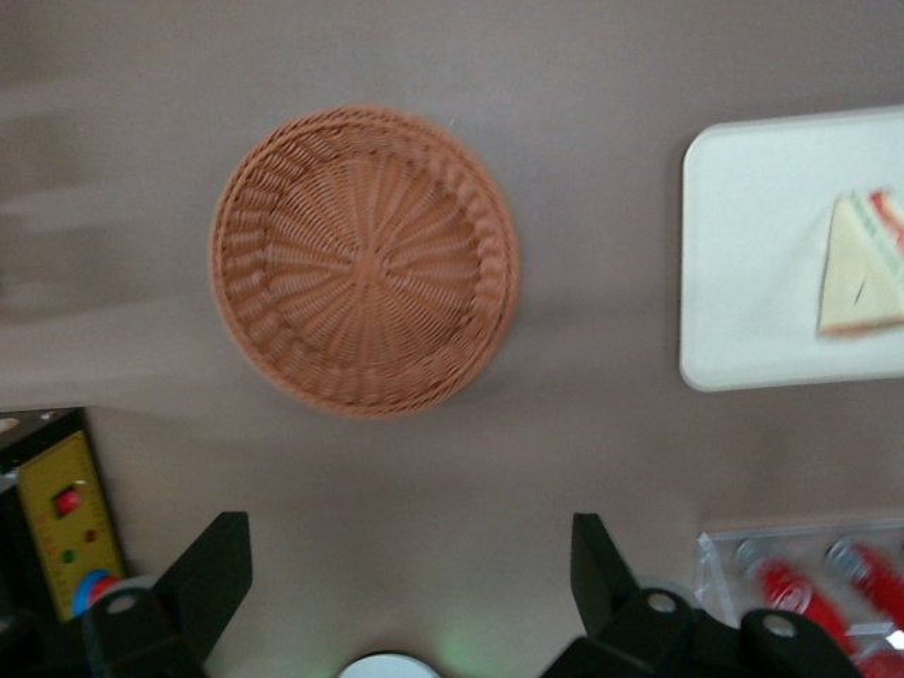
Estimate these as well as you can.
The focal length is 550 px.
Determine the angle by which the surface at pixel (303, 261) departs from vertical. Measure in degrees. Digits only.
89
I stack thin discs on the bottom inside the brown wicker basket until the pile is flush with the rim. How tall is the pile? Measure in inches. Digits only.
1.9
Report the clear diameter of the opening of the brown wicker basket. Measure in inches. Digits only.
10.8
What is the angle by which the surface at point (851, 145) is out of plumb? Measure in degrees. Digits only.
90
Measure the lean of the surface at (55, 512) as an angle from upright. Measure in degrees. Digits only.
0
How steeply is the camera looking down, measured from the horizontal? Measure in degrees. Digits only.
76
